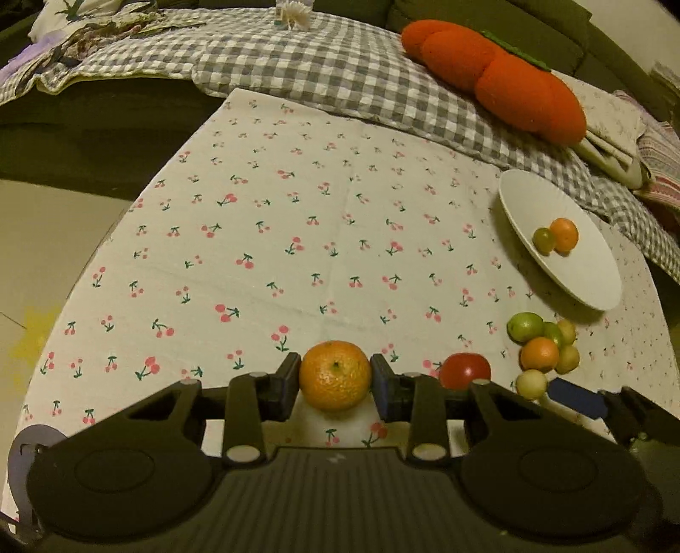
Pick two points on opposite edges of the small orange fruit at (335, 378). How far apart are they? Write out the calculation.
Real size ~ 3.3 cm
Edges: (335, 340), (335, 411)
Apparent size = 411 - 340 = 71 px
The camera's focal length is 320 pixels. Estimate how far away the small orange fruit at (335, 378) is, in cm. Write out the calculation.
Depth = focal length * real size / apparent size = 320 * 3.3 / 71 = 14.9 cm
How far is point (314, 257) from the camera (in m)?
0.250
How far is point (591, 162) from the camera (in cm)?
51.9
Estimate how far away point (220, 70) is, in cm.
34.6
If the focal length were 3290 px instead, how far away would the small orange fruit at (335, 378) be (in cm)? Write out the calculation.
Depth = focal length * real size / apparent size = 3290 * 3.3 / 71 = 152.9 cm
